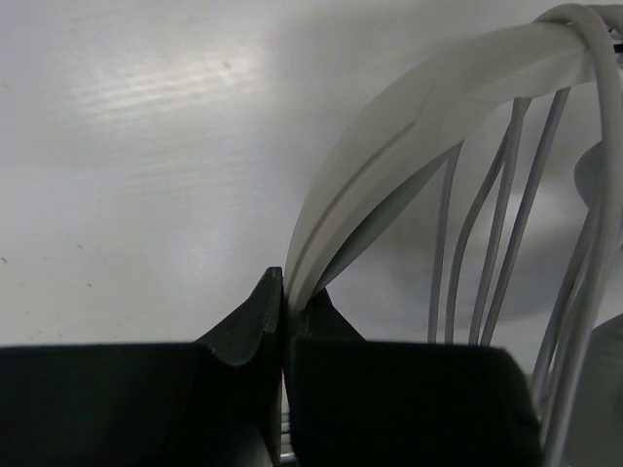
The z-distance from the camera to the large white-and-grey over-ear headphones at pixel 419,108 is 4 inches.
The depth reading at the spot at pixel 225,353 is 3 inches.
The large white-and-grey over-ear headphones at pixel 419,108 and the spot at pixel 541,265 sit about 9 inches from each other.
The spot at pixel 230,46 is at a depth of 8 inches.
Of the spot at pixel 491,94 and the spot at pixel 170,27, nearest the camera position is the spot at pixel 491,94.
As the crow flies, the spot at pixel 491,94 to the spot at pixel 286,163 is 6 inches.
